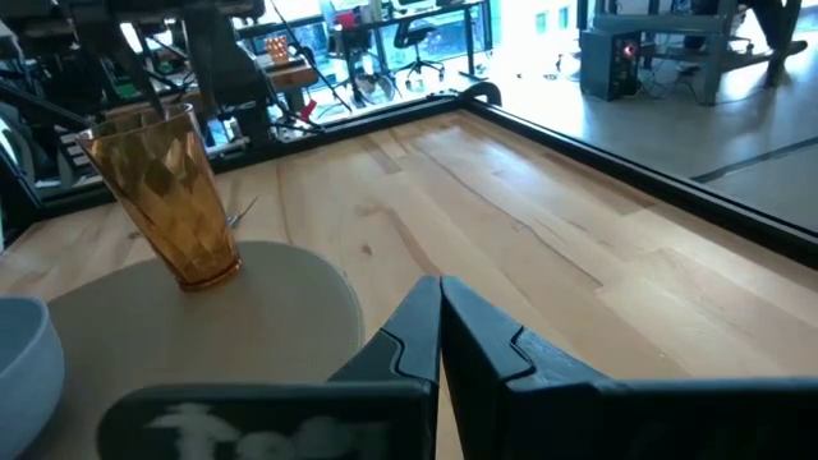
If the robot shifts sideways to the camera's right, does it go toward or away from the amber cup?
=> Away from.
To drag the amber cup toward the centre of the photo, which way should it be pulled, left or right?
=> Right.
